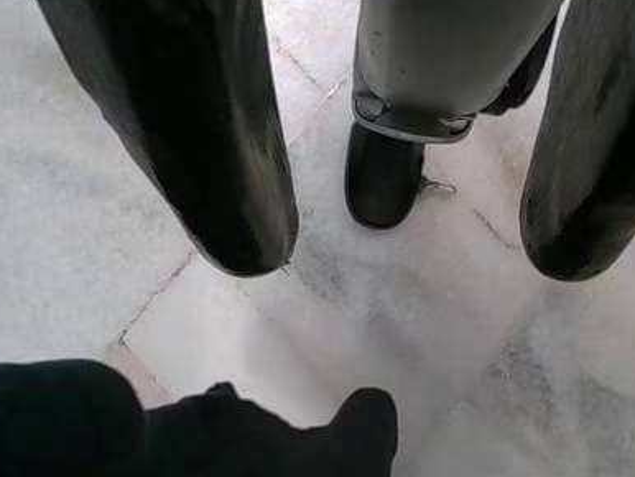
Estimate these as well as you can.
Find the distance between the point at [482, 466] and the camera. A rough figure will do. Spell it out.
Sixty centimetres.
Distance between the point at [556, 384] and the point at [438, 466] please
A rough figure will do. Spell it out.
Fourteen centimetres.
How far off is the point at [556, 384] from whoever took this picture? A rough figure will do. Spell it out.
Sixty-one centimetres.
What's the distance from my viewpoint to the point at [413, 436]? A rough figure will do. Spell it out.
Sixty-one centimetres.
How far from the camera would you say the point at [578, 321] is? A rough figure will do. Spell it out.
Sixty-one centimetres.
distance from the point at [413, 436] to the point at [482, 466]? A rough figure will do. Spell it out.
Seven centimetres.
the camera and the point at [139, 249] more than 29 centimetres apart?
Yes.
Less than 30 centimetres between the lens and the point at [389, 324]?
No.
